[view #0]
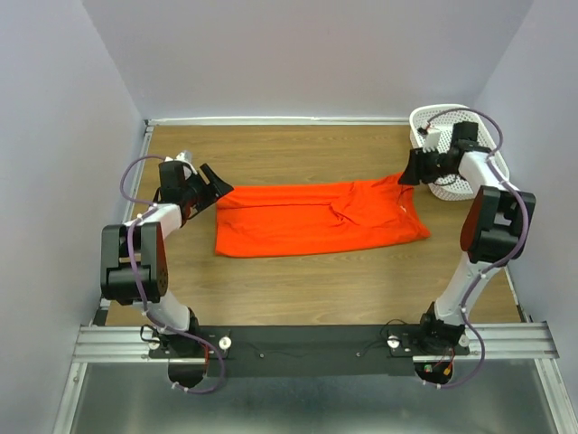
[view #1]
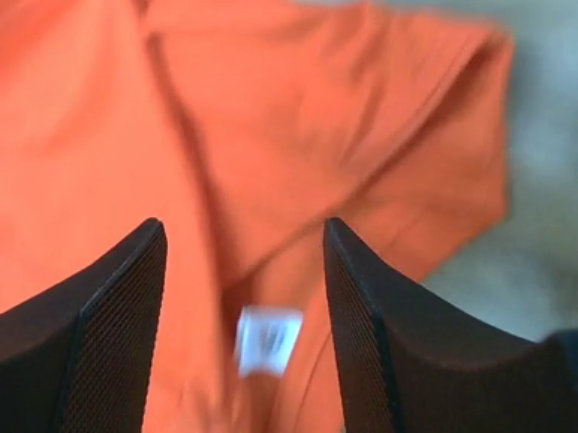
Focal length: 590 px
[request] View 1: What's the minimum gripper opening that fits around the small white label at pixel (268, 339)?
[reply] About 2.3 cm.
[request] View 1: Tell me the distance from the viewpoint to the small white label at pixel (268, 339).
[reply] About 23.4 cm.
